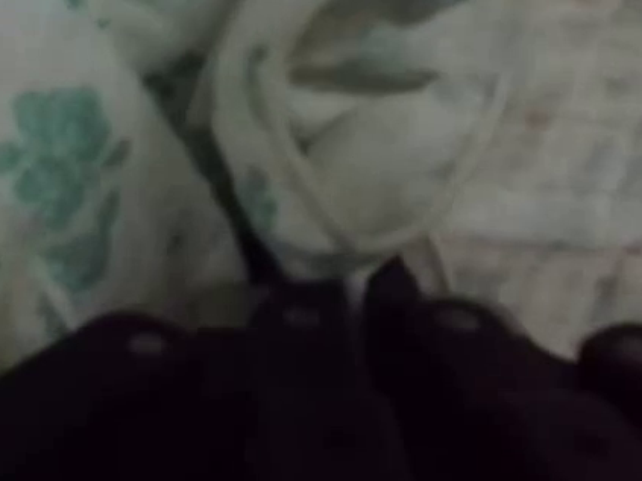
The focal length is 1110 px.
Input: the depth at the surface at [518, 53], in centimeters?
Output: approximately 16.9 centimeters
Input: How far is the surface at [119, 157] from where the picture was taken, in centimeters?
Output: approximately 16.0 centimeters
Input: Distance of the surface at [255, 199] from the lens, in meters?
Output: approximately 0.161 meters
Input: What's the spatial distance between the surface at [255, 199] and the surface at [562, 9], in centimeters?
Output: approximately 5.3 centimeters
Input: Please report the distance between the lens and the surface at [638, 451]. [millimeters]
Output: approximately 105 millimeters
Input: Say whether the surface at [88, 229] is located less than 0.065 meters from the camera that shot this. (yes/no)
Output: no
